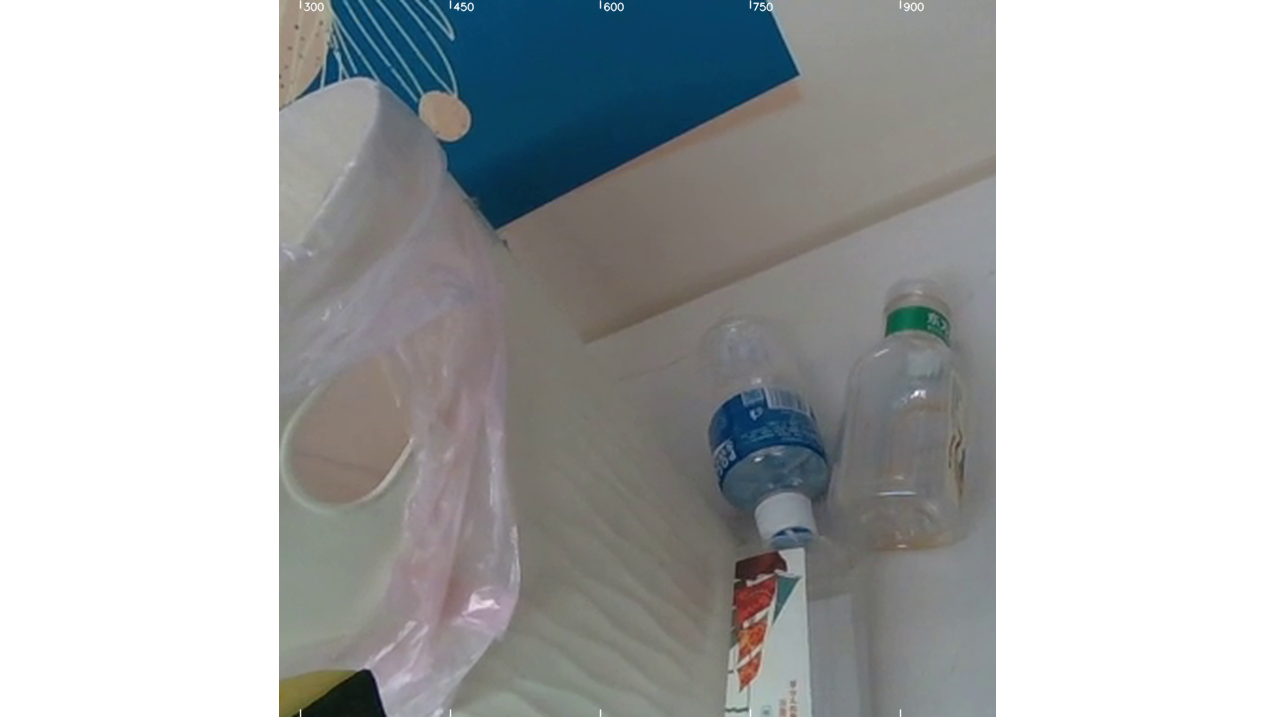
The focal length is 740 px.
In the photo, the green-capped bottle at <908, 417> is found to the right of the gripper.
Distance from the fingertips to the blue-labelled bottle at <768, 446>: 309 mm.
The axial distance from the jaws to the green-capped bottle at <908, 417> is 282 mm.
